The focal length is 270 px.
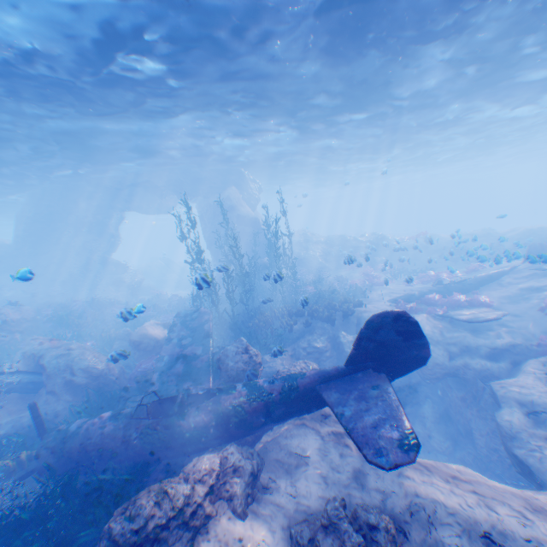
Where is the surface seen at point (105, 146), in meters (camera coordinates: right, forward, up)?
(-11.26, 18.34, 8.51)

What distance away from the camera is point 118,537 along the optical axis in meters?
4.34

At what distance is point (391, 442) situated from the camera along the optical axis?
4.64 metres

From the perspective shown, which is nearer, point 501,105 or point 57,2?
point 57,2

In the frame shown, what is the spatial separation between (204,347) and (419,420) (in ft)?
36.7

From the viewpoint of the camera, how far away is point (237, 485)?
5391 millimetres

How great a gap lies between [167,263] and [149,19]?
36635 mm

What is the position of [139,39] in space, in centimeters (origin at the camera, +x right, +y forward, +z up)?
(-456, 932, 797)

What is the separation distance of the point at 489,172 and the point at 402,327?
7752cm

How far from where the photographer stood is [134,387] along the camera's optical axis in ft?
38.9

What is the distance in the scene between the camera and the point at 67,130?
1530cm

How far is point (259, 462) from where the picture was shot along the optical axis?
6297mm

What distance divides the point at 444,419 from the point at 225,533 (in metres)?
13.2

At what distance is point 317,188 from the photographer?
5300 cm

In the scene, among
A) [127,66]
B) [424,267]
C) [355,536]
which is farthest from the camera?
[424,267]

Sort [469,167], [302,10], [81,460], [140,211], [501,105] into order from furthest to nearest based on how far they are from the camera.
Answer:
[469,167] > [140,211] > [501,105] > [302,10] > [81,460]

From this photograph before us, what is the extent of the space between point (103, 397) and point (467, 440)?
15305mm

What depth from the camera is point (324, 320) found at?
1530cm

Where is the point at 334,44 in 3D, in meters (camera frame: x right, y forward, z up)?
(2.42, 10.85, 9.11)

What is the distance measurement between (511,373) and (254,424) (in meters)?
11.3

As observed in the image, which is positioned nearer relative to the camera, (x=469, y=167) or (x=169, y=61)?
(x=169, y=61)

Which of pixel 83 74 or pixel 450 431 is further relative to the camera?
pixel 450 431

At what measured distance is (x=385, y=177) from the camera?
49875mm
